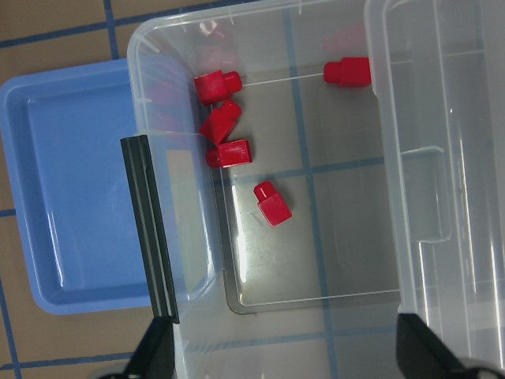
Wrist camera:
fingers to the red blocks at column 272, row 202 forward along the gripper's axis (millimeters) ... 312
